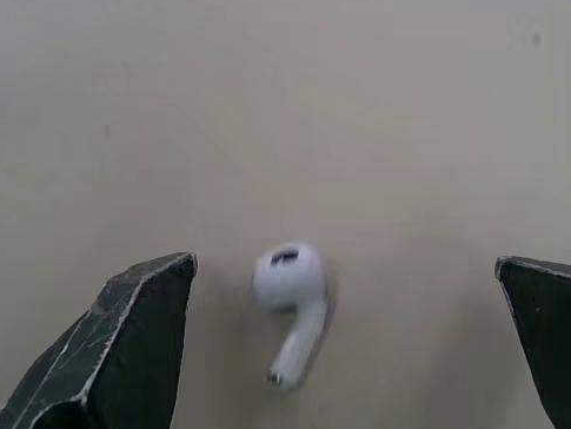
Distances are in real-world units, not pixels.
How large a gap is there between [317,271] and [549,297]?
0.047 m

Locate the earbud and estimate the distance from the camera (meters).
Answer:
(290, 303), 0.101 meters

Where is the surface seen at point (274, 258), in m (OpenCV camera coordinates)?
(-0.002, 0.010, 0.104)

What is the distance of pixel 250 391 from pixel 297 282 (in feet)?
0.086

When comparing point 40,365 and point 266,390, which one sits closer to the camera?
point 40,365

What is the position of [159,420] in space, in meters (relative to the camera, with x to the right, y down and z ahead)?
(-0.021, 0.034, 0.077)

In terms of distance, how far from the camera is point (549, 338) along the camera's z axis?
79mm

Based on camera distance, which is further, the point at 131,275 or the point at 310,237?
the point at 310,237

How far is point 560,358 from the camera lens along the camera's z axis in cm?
7.6

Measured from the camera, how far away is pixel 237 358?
0.104 m

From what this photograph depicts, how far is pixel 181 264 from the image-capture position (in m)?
0.099

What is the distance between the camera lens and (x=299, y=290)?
0.329 ft

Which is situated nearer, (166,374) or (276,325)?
(166,374)

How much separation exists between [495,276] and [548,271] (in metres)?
0.018

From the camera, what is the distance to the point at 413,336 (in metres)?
0.100

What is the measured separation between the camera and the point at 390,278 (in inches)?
4.03

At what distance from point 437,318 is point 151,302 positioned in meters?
0.060

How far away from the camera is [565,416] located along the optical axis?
0.244 feet
